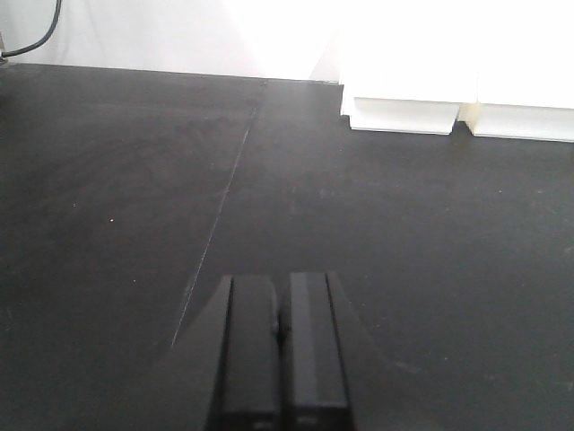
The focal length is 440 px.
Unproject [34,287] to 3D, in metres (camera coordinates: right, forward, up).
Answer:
(-0.180, 0.330, -0.068)

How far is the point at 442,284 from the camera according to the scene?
347mm

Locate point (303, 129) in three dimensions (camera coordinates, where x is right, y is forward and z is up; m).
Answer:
(0.034, 0.587, 0.088)

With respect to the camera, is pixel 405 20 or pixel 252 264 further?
pixel 405 20

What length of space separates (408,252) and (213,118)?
0.35m

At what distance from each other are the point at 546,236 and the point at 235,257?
0.930 ft

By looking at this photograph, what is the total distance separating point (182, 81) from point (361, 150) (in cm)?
35.7

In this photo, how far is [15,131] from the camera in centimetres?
55.7

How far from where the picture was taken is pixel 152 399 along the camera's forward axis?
0.07 metres

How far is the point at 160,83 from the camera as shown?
72.8cm

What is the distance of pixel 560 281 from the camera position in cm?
35.7

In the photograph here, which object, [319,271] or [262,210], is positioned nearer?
[319,271]

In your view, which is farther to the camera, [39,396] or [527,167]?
[527,167]

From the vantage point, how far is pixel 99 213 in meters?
0.41

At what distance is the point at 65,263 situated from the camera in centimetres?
35.4

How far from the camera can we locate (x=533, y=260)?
376mm

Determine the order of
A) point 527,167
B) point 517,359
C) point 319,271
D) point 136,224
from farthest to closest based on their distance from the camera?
point 527,167 > point 136,224 > point 319,271 > point 517,359

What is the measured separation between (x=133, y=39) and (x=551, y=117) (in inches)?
25.42

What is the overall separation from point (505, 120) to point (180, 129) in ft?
1.35

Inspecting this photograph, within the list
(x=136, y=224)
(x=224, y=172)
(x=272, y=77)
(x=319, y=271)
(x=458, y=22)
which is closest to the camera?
(x=319, y=271)

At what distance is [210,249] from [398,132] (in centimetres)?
33.2

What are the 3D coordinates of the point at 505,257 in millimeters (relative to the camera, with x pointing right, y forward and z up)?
(193, 379, -52)

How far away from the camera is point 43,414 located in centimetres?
24.8
